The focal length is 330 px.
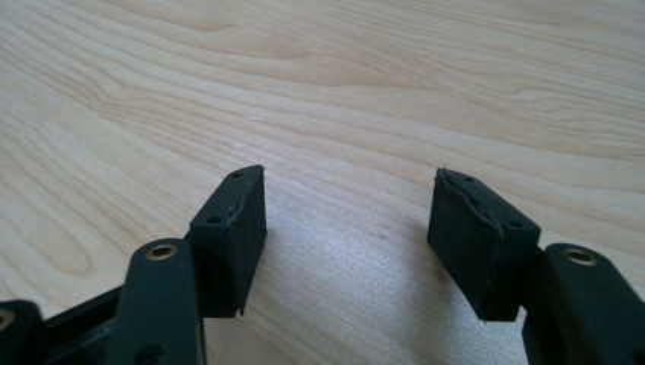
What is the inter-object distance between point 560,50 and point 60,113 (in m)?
0.24

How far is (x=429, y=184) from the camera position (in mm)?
120

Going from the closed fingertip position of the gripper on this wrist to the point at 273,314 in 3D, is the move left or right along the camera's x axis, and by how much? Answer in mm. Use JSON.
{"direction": "left", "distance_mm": 23}

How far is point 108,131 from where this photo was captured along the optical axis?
0.435 ft

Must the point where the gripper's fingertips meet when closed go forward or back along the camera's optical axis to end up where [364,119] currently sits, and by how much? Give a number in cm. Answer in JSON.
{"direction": "forward", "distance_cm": 2.6}

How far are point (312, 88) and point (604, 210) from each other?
0.12 metres

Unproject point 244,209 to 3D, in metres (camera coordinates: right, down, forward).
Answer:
(-0.017, 0.006, 0.074)

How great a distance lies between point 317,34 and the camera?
0.575ft

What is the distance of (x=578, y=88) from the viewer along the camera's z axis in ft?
0.50

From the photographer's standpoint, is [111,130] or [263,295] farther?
[111,130]

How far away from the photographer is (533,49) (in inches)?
6.69

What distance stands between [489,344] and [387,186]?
0.06 metres

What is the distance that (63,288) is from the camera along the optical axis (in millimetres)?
96

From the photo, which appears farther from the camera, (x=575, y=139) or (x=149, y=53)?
(x=149, y=53)

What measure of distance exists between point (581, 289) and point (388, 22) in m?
0.17

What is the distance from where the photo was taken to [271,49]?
0.17 m

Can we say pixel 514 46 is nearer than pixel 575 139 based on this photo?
No

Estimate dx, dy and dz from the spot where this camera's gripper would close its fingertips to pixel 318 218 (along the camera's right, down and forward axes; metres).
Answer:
(-0.010, 0.006, -0.001)

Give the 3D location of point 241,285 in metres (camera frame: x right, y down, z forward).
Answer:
(-0.017, 0.022, 0.071)

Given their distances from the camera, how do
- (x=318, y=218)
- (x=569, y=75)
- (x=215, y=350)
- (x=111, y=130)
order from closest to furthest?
(x=215, y=350) → (x=318, y=218) → (x=111, y=130) → (x=569, y=75)

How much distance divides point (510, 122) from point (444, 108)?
0.089 feet

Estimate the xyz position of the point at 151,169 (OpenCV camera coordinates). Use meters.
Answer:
(-0.063, -0.005, 0.122)

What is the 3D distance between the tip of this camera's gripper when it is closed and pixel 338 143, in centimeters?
2.8

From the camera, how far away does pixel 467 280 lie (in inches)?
3.00

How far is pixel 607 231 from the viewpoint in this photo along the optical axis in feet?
0.36

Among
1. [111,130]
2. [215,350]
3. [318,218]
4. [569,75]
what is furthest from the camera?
[569,75]
